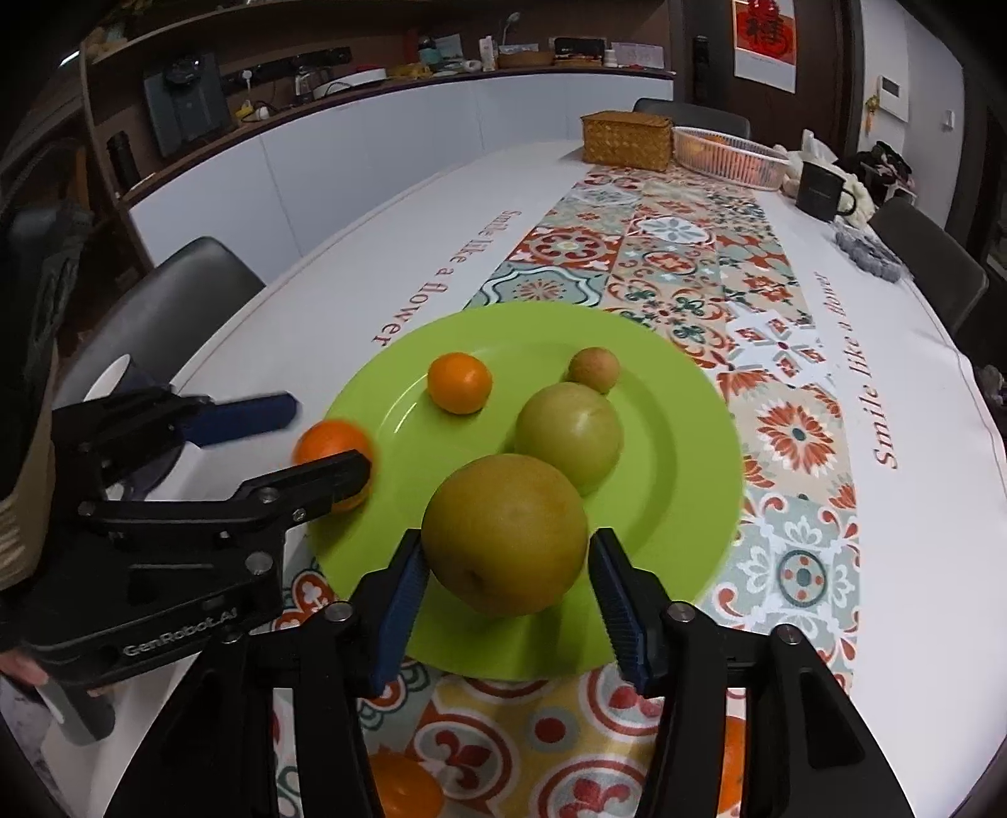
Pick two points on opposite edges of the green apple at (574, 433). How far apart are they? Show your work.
True size ≈ 4.6 cm
Edge pixels: (525, 403), (618, 461)
Size in the image = √((618 - 525)² + (461 - 403)²) = 110 px
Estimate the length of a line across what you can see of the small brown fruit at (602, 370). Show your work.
True size ≈ 2.7 cm
Edge pixels: (571, 359), (619, 377)
Size in the image = √((619 - 571)² + (377 - 359)²) = 51 px
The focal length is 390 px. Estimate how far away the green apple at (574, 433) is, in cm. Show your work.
Depth = focal length · true size / size in the image = 390 · 4.6 / 110 = 16.3 cm
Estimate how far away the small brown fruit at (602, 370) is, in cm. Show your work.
Depth = focal length · true size / size in the image = 390 · 2.7 / 51 = 20.6 cm
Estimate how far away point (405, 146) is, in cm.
106.6
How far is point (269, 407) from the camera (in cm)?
15.0
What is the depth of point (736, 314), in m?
0.26
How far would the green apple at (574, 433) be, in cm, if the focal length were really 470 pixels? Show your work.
Depth = focal length · true size / size in the image = 470 · 4.6 / 110 = 19.7 cm
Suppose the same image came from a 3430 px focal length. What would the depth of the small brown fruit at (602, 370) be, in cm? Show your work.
Depth = focal length · true size / size in the image = 3430 · 2.7 / 51 = 181.6 cm
